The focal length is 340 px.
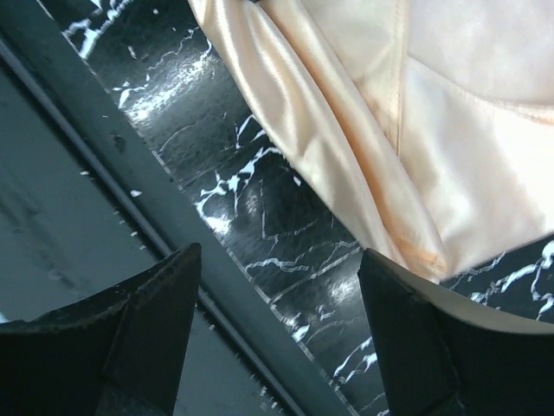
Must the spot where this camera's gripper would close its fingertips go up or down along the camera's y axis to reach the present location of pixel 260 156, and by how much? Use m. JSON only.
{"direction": "up", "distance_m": 0.054}

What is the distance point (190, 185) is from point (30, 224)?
0.11 metres

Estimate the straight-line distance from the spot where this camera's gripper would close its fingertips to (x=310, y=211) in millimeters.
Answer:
75

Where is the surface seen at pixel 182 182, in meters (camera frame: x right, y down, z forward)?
(-0.062, -0.019, 0.215)

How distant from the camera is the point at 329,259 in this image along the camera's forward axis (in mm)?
226

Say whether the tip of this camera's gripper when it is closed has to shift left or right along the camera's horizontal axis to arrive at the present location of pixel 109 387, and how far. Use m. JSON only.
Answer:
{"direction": "left", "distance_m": 0.036}

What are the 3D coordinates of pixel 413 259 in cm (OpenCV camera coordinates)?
(7.8, 2.8, 19.8)

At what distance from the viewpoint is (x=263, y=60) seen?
18.0 cm

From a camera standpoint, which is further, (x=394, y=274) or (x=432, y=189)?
(x=432, y=189)

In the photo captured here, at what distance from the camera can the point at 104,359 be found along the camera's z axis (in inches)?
2.81

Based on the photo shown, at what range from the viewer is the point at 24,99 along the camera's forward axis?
0.673ft

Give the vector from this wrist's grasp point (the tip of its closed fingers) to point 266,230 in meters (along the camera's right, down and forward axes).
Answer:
(-0.008, -0.007, 0.072)

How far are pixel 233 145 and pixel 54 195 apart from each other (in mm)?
121

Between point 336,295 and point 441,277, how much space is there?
0.07 metres

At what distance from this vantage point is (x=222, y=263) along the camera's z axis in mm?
230

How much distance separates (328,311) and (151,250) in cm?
12.8

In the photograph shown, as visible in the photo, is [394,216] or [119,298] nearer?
[119,298]

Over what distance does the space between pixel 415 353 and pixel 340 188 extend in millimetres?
116

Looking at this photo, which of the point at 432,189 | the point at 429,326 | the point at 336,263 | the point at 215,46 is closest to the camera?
the point at 429,326

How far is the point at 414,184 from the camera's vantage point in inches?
8.00

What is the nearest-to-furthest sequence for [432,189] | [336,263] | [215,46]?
[215,46] → [432,189] → [336,263]

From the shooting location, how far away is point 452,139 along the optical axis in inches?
8.05

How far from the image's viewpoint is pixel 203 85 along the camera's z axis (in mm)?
201

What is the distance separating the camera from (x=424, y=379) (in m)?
0.08

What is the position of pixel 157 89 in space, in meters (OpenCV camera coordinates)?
(-0.074, -0.073, 0.202)

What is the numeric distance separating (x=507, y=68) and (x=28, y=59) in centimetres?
28.4

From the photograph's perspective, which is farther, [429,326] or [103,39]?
[103,39]
